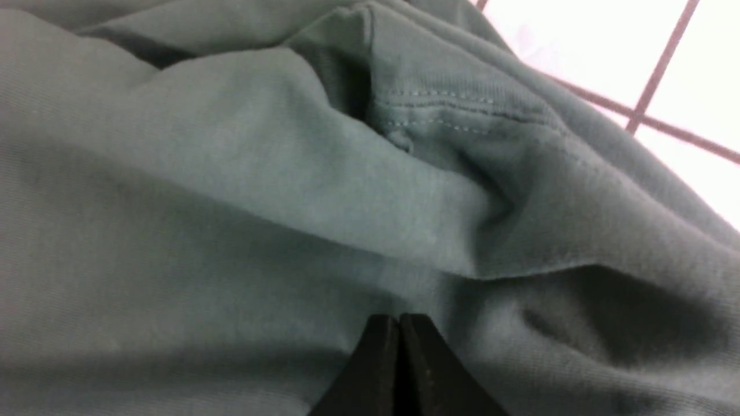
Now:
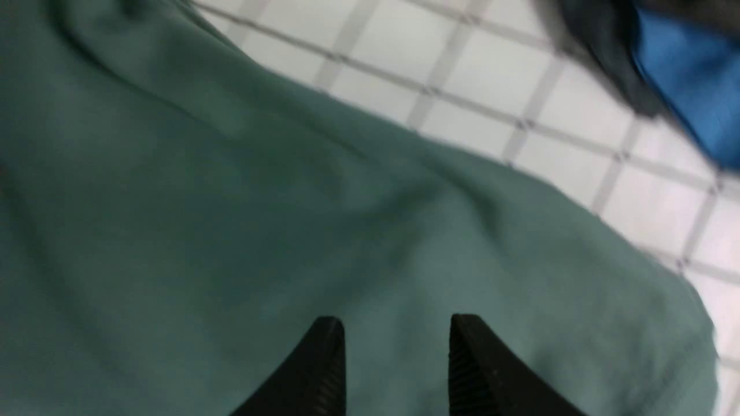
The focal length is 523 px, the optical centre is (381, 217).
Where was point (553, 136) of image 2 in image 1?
out of view
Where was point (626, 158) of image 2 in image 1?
out of view
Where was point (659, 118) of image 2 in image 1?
out of view
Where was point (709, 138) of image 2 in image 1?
out of view
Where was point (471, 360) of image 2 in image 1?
on the gripper
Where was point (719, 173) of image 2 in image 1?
out of view
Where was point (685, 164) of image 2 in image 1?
out of view
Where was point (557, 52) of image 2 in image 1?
out of view
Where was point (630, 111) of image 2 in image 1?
out of view
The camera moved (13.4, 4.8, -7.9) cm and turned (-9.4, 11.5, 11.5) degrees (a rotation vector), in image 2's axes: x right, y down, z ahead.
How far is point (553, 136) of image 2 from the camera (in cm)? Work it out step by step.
In image 1: out of view, so can't triangulate
Depth: about 22.7 cm
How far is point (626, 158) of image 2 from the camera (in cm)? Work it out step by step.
In image 1: out of view, so can't triangulate
Depth: about 22.6 cm
